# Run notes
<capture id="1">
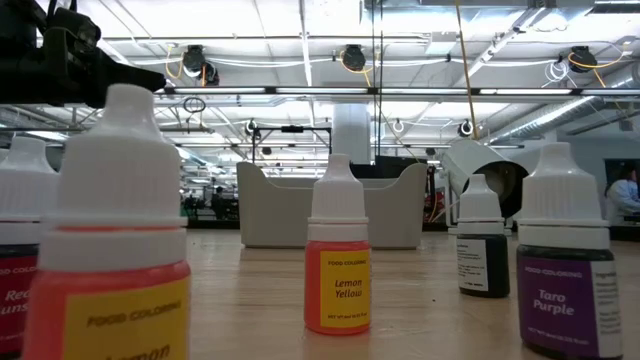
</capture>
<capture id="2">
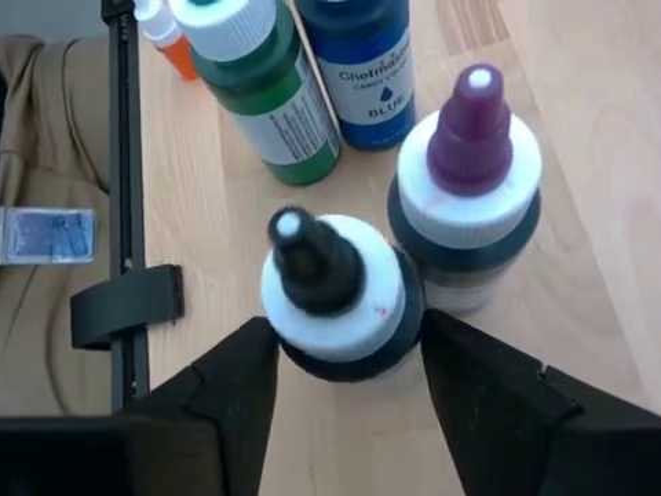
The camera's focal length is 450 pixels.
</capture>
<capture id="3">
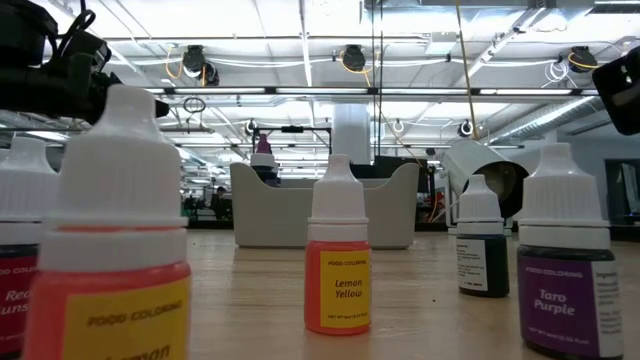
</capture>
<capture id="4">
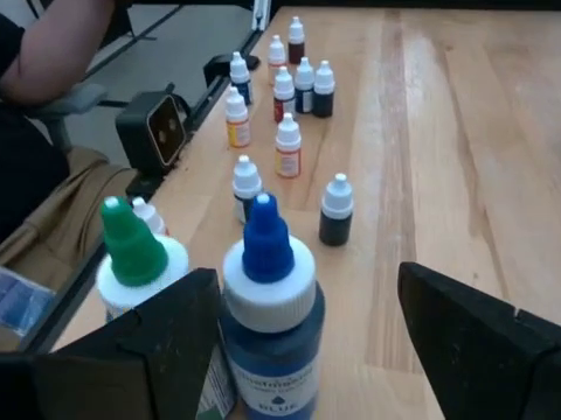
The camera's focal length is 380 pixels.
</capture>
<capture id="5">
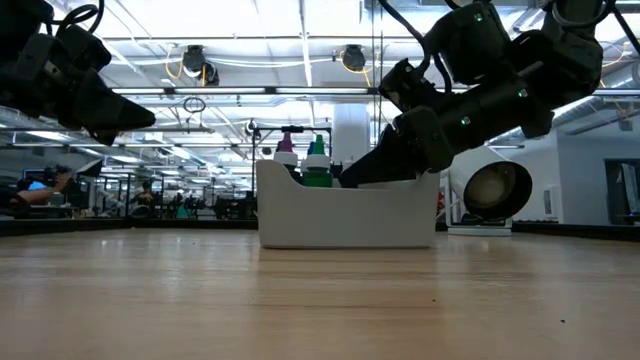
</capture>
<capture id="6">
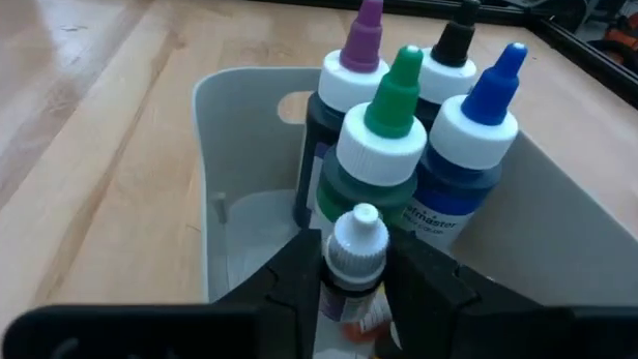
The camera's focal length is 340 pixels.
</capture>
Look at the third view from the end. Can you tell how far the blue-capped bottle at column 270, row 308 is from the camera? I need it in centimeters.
10.3 cm
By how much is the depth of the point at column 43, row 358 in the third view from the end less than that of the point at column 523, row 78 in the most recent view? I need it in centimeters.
34.7 cm
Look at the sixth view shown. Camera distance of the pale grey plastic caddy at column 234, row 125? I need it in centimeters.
16.6 cm
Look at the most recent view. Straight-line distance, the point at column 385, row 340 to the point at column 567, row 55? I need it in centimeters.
49.4 cm
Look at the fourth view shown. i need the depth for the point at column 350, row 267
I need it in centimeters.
22.5 cm
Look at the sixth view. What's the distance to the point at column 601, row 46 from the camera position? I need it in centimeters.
216.8 cm
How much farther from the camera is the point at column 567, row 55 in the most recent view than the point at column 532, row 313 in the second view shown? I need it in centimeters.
28.0 cm
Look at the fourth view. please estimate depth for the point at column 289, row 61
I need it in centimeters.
44.0 cm
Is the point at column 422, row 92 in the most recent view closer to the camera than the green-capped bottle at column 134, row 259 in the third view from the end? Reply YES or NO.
NO
